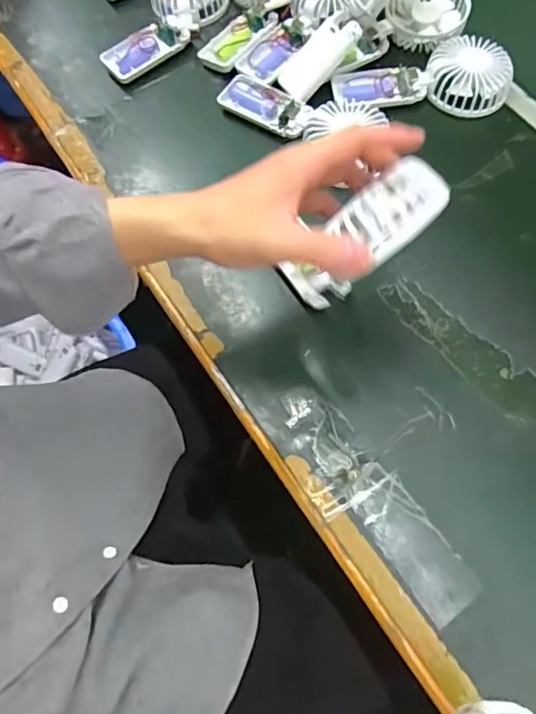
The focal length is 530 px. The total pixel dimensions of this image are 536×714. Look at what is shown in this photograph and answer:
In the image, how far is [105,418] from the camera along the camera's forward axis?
0.563 m

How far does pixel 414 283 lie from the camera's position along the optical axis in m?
0.458

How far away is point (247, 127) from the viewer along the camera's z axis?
53.4cm

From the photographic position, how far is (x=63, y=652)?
418 millimetres

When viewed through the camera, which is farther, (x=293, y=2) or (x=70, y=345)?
(x=70, y=345)

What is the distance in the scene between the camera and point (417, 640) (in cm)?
38.2

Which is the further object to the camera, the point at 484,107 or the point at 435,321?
the point at 484,107

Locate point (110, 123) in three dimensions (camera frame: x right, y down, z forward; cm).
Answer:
(-16.1, -24.2, 53.7)

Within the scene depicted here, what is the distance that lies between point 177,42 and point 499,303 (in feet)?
1.434

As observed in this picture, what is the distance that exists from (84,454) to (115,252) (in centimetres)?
26.7

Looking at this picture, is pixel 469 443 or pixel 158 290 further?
pixel 158 290

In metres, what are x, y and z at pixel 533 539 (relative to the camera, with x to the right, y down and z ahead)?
(0.197, 0.134, 0.392)

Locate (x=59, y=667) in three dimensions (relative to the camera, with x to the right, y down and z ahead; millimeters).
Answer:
(-145, 217, 408)

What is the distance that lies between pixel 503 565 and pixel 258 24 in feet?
1.875

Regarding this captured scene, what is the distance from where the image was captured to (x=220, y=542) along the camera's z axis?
0.592m

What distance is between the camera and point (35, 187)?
33.9cm

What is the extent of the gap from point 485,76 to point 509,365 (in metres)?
0.292

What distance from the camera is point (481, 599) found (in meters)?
0.384

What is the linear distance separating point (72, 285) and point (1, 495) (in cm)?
23.1

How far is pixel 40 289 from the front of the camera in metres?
0.349

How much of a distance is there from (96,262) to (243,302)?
0.163 m

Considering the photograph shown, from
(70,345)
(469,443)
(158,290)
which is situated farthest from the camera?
(70,345)

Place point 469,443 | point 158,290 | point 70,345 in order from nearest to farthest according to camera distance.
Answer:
1. point 469,443
2. point 158,290
3. point 70,345
